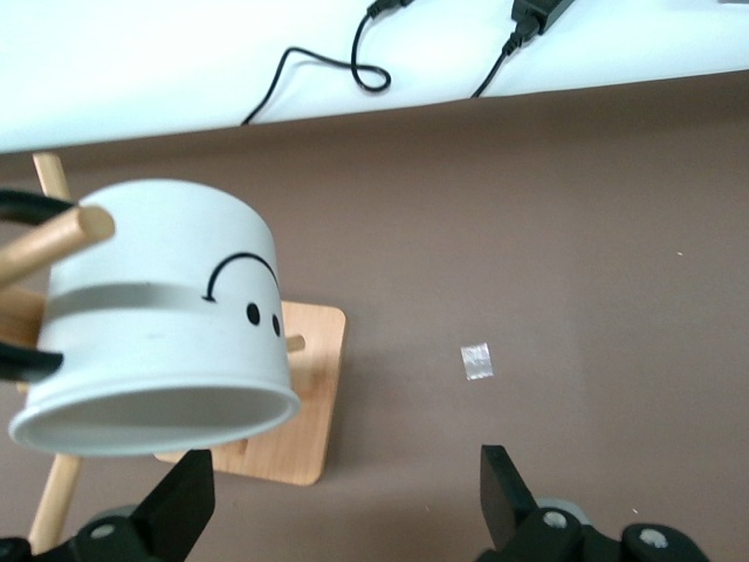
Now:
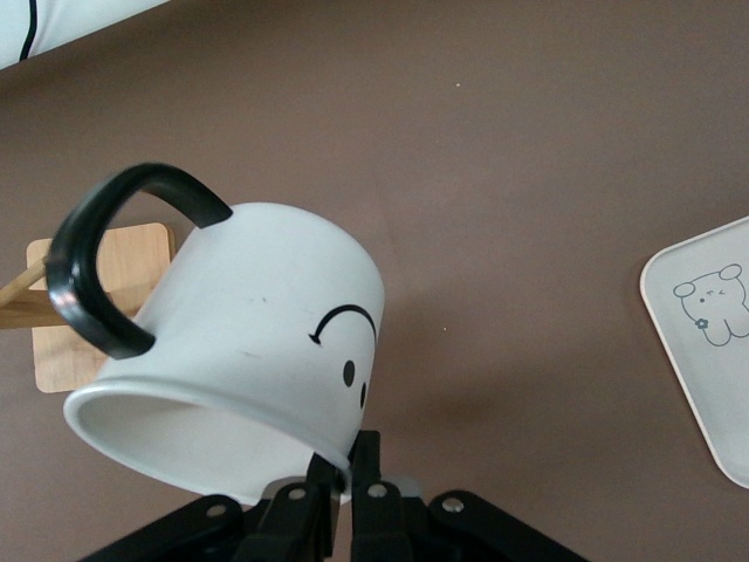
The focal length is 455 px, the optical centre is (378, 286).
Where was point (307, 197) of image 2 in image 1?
[501, 323]
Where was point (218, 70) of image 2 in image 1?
[432, 179]
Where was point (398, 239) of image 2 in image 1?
[594, 394]
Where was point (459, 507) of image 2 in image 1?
on the gripper
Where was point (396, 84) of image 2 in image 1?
[613, 237]
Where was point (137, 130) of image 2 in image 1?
[335, 212]
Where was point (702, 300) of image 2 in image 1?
out of view
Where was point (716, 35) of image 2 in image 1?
out of view
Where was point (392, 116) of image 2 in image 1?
[605, 266]
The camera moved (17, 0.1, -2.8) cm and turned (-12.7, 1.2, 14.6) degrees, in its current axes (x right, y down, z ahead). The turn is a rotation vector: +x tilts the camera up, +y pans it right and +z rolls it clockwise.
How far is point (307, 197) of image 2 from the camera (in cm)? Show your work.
Match in image 1: (501, 323)
Lens distortion: small
Corrected for the turn = (501, 323) rotated by (12.7, -1.2, -14.6) degrees = (485, 191)
Shift in x = 485 − 307 = 178 px
Pixels from centre = 485 − 378 = 107 px
Depth = (focal length × move right − pixels from centre × move ahead) ÷ shift = (455 × 17 − 107 × (-2.8)) ÷ 178 = (7735 − (-299.6)) ÷ 178 = 8034.6 ÷ 178 = 45.1 cm
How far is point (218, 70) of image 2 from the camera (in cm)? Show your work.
Match in image 1: (432, 179)
Lens distortion: small
Corrected for the turn = (432, 179) rotated by (12.7, -1.2, -14.6) degrees = (382, 56)
Shift in x = 382 − 218 = 164 px
Pixels from centre = 382 − 378 = 4 px
Depth = (focal length × move right − pixels from centre × move ahead) ÷ shift = (455 × 17 − 4 × (-2.8)) ÷ 164 = (7735 − (-11.2)) ÷ 164 = 7746.2 ÷ 164 = 47.2 cm
